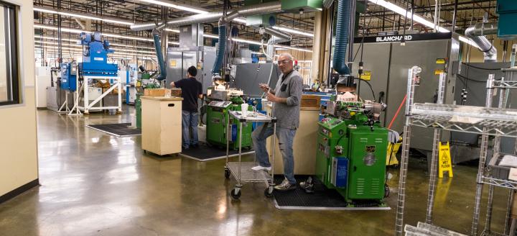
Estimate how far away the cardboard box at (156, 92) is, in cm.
547.3
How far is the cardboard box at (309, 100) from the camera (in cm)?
426.2
